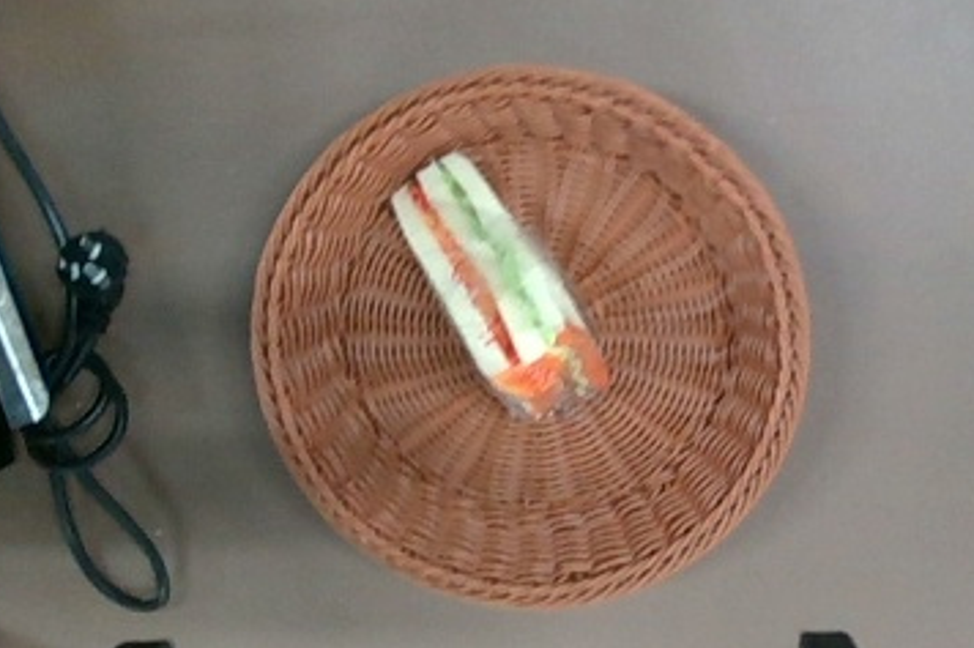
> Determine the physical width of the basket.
294 mm
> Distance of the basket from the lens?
601 mm
